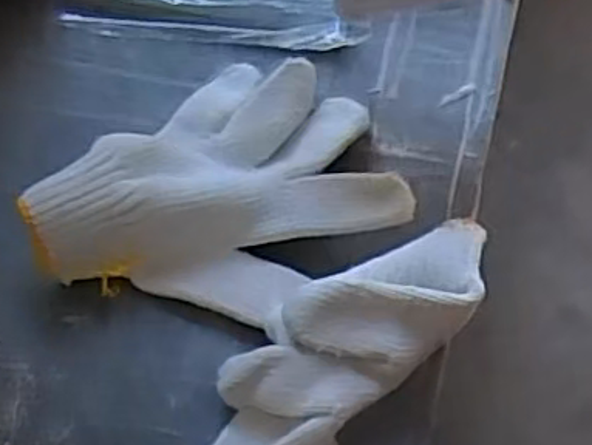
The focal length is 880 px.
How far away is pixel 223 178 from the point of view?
429 mm

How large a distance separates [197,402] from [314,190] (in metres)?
0.12

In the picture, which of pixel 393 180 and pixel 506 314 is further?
pixel 506 314

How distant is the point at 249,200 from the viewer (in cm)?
41.8

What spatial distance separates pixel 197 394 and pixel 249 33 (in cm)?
19.2

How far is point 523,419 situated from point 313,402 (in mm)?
698

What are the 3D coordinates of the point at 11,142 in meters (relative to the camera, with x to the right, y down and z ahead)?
(-0.150, -0.042, 0.457)

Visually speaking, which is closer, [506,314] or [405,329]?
[405,329]

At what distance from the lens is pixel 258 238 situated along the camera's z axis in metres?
0.42

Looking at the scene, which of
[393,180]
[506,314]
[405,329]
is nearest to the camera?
[405,329]

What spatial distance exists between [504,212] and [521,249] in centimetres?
6.2

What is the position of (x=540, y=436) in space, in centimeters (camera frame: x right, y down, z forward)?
(27.5, 24.2, 100.7)

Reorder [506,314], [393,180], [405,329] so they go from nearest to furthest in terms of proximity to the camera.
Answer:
[405,329] < [393,180] < [506,314]

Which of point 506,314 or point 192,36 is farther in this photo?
point 506,314

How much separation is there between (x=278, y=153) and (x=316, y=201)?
0.04m

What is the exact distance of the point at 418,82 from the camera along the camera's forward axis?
477 millimetres

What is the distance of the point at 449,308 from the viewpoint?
381 mm

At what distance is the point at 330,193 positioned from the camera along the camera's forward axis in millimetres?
424

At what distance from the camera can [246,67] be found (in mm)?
465

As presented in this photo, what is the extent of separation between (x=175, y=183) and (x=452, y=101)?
0.15 m

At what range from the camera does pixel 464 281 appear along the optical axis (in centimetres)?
38.1

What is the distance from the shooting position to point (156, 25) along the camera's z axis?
47.3 centimetres

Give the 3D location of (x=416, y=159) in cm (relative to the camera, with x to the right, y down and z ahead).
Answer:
(6.1, -3.2, 45.9)
